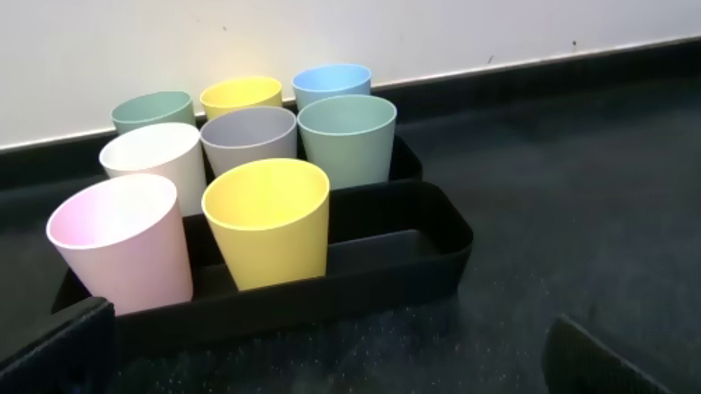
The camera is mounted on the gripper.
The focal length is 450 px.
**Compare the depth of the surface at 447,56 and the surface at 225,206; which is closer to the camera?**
surface at 225,206

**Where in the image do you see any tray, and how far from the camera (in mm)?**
429,228, 360 mm

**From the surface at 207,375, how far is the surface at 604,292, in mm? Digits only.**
255

